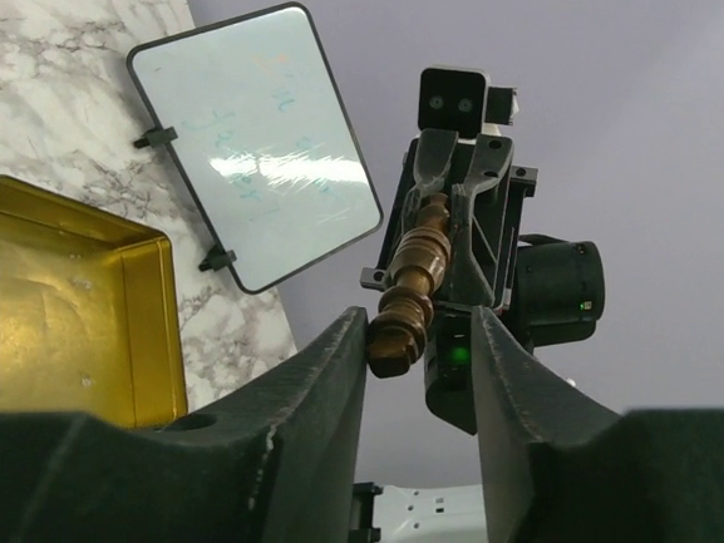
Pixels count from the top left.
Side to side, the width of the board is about 20.7 centimeters.
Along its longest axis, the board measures 29.3 centimeters.
